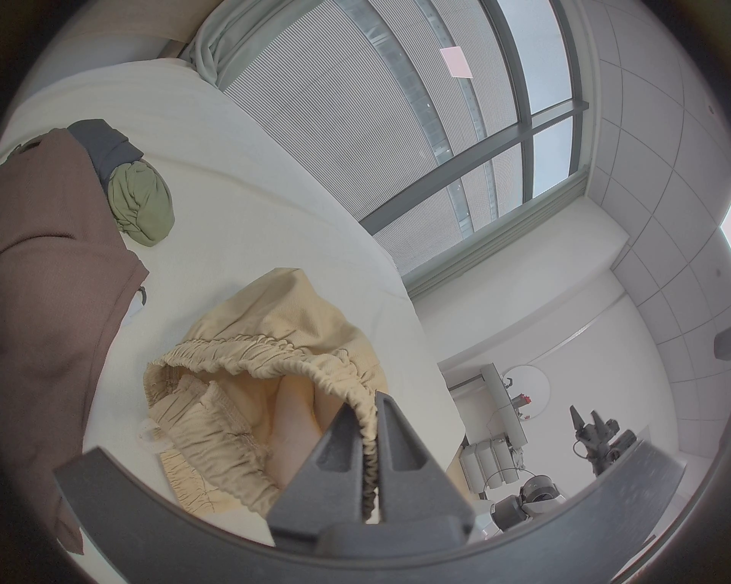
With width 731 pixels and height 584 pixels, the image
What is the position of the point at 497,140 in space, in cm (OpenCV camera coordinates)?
(100.7, -116.0, 108.7)

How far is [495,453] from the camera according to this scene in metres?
1.52

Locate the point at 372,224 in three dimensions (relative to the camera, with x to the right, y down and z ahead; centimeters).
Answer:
(5.5, -52.5, 146.4)

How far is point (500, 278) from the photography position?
6.040 feet

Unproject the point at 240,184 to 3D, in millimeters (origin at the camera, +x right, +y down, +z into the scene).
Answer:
(-301, -263, 393)

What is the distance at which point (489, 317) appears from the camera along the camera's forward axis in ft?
5.92

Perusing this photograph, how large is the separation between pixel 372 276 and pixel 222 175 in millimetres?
702

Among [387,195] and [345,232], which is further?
[387,195]

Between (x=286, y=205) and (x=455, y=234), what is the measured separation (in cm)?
171.2

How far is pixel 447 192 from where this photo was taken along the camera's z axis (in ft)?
4.59

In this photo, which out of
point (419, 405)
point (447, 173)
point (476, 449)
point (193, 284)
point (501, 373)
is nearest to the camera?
point (193, 284)

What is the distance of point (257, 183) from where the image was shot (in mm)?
464

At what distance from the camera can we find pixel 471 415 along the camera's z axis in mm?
2089

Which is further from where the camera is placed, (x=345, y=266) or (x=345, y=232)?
(x=345, y=232)

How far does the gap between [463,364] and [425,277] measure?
135.0 cm

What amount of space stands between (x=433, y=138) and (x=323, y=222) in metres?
1.07

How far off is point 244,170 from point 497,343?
267.4 cm

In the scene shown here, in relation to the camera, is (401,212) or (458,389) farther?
(458,389)

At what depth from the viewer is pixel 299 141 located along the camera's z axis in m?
0.93

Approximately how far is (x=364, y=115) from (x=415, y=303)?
1.87m

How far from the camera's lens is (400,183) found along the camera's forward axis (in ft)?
4.42

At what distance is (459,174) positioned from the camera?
1230mm

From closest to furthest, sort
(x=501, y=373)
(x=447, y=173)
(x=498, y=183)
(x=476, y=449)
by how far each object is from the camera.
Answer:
(x=447, y=173) → (x=498, y=183) → (x=476, y=449) → (x=501, y=373)
